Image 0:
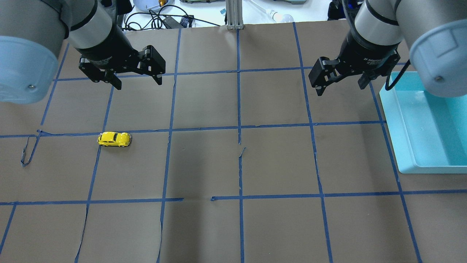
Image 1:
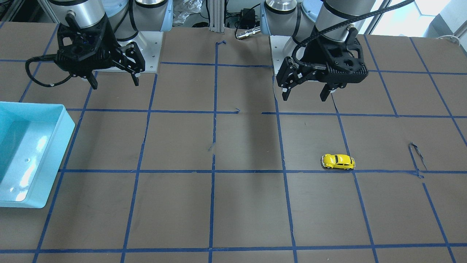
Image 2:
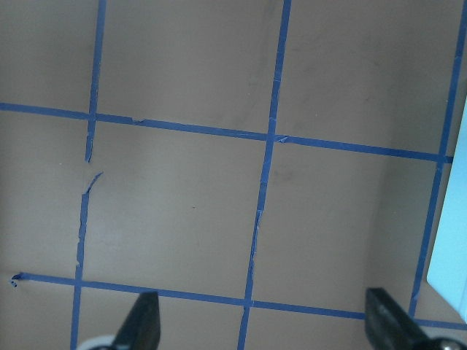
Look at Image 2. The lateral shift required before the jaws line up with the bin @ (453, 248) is 10.5 inches right.
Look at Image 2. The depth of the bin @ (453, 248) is 16.9 inches.
